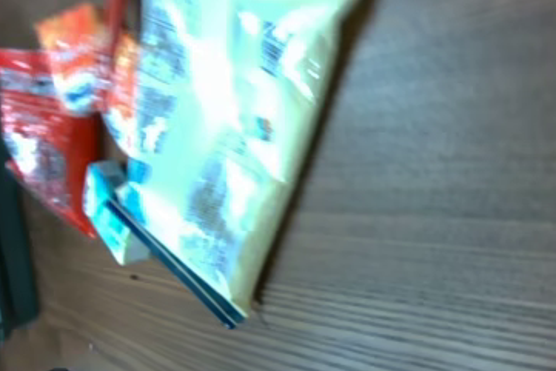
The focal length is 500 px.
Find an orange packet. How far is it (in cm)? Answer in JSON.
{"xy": [70, 33], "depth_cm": 37.4}
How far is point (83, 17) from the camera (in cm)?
37.0
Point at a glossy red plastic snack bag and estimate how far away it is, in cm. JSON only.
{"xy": [50, 136], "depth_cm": 41.7}
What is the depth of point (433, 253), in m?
0.24
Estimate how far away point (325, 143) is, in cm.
27.1
